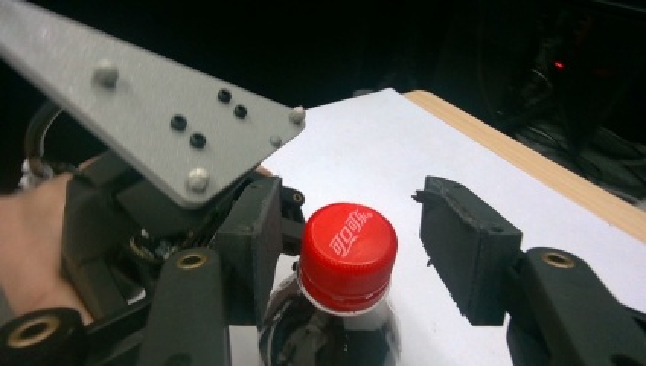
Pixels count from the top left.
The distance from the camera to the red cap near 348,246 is 105 mm.
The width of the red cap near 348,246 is 30 mm.
